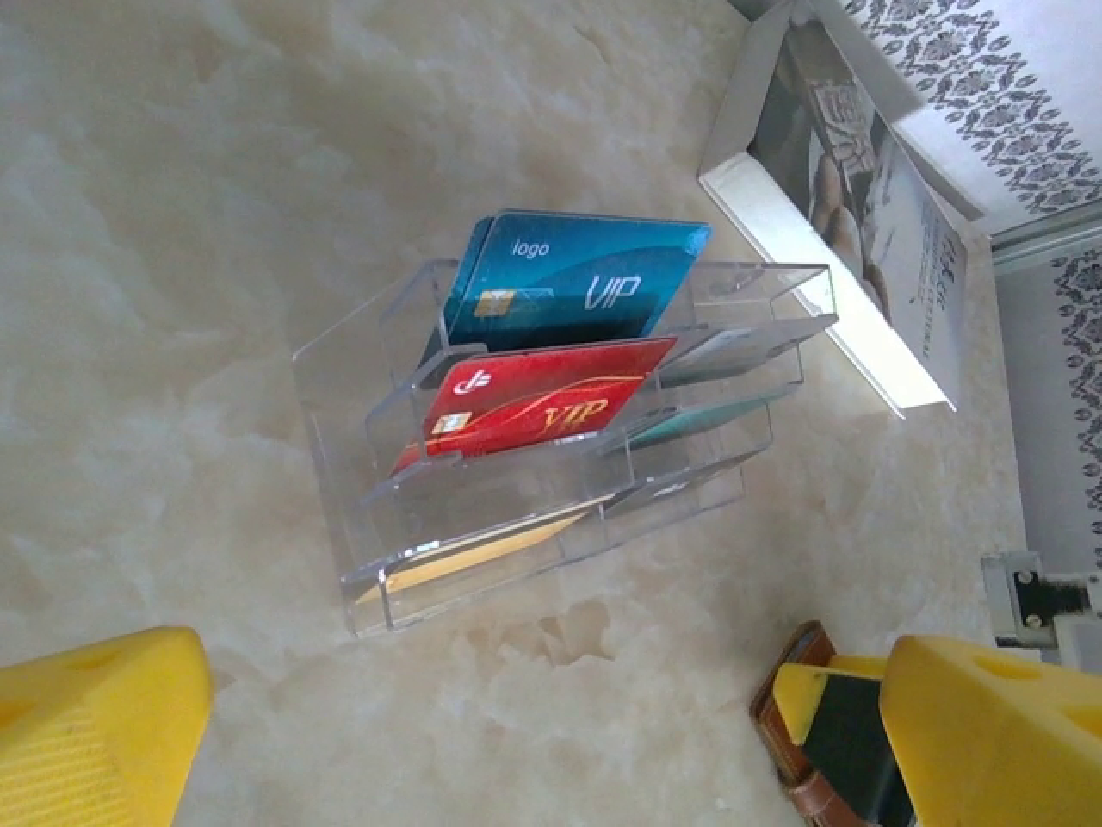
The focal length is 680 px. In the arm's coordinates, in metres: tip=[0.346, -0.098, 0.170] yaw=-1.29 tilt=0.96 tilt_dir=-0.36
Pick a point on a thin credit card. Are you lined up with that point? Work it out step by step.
Thin credit card: at (510, 400)
Spot straight below the gripper: (220, 626)
Offset right in the picture ≈ 0.050 m
Offset up in the picture ≈ 0.065 m
Picture right, in the arm's axes = (cos(yaw), sin(yaw)) = (cos(-1.29), sin(-1.29)) = (0.277, -0.961)
Picture up, in the arm's axes = (-sin(yaw), cos(yaw)) = (0.961, 0.277)
Move = offset right × picture right + offset up × picture up = 0.050 × (0.277, -0.961) + 0.065 × (0.961, 0.277) = (0.076, -0.030) m
New position = tip + move = (0.346, -0.098) + (0.076, -0.030) = (0.422, -0.128) m
Distance to move = √(0.076² + (-0.030)²) = 0.082 m
Lined up (within 0.02 m)? 0.082 ≥ 0.02, so no
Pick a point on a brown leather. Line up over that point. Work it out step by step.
Brown leather: at (817, 802)
Spot straight below the gripper: (220, 626)
Offset right in the picture ≈ 0.302 m
Offset up in the picture ≈ -0.094 m
Picture right, in the arm's axes = (cos(yaw), sin(yaw)) = (cos(-1.29), sin(-1.29)) = (0.277, -0.961)
Picture up, in the arm's axes = (-sin(yaw), cos(yaw)) = (0.961, 0.277)
Move = offset right × picture right + offset up × picture up = 0.302 × (0.277, -0.961) + (-0.094) × (0.961, 0.277) = (-0.007, -0.316) m
New position = tip + move = (0.346, -0.098) + (-0.007, -0.316) = (0.339, -0.414) m
Distance to move = √((-0.007)² + (-0.316)²) = 0.316 m
Lined up before the move (within 0.02 m)? 0.316 ≥ 0.02, so no
